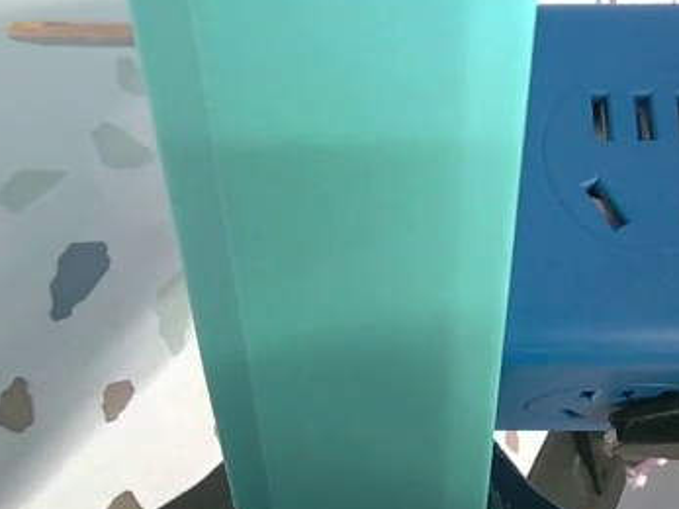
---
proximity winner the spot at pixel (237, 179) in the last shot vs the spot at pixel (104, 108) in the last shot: the spot at pixel (237, 179) in the last shot
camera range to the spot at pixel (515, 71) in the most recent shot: 62mm
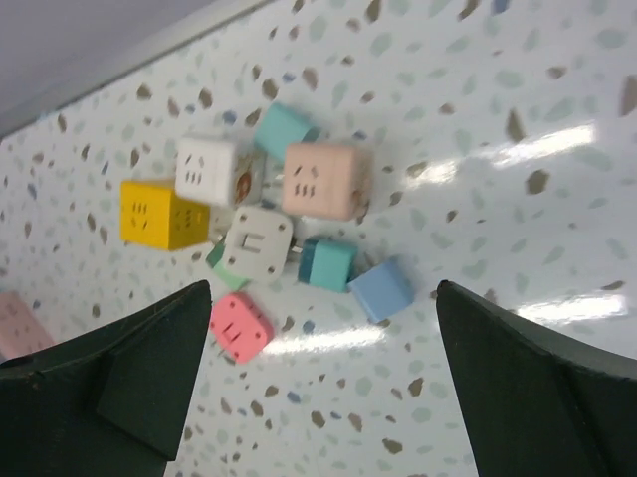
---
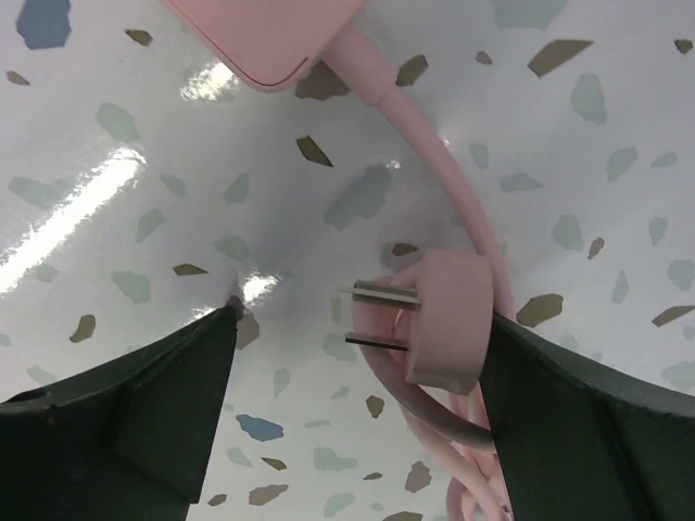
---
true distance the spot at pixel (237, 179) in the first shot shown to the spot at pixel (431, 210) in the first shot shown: 17mm
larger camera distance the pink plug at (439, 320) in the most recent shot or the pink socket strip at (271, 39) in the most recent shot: the pink plug
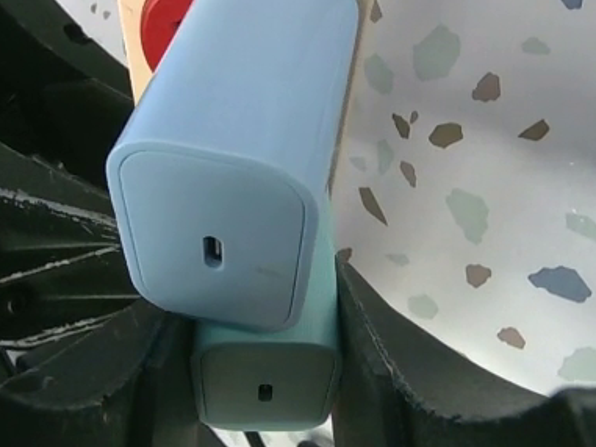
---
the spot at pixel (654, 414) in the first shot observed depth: 115mm
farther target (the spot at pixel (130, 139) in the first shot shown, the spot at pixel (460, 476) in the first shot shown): the spot at pixel (130, 139) in the first shot shown
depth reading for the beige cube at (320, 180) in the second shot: 294mm
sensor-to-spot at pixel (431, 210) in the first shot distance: 68mm
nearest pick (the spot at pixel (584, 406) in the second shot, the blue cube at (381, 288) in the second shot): the spot at pixel (584, 406) in the second shot
